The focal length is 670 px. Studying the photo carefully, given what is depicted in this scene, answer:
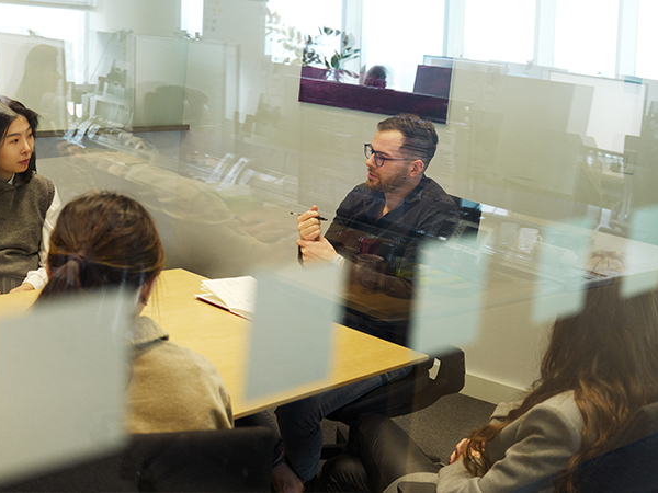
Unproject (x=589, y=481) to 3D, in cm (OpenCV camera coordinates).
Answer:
(60, 54, 157)

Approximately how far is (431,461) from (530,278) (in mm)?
566

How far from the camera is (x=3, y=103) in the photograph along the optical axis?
1522mm

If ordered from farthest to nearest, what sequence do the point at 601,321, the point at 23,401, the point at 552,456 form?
1. the point at 601,321
2. the point at 552,456
3. the point at 23,401

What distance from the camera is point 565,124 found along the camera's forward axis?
1771 millimetres

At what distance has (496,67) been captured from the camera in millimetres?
1852

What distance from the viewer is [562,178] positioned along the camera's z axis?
1.78m

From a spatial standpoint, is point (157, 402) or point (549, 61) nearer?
point (157, 402)

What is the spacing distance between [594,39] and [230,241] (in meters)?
1.10

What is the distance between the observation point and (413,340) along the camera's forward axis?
79.8 inches

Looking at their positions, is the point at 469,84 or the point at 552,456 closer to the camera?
the point at 552,456

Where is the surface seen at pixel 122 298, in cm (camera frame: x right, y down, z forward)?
(-34, 9, 110)

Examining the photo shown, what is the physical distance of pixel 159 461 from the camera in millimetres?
1133

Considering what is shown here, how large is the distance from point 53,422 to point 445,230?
123cm

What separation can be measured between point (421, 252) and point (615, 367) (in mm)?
687

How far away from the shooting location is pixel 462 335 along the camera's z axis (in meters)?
2.03

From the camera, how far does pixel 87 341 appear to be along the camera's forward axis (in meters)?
1.16

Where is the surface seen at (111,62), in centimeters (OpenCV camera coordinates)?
(-54, -46, 166)

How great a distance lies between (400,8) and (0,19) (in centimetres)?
106

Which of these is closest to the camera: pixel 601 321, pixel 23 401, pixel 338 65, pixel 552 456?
pixel 23 401

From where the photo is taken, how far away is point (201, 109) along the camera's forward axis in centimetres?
185

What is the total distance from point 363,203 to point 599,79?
2.36ft

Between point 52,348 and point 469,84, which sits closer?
point 52,348
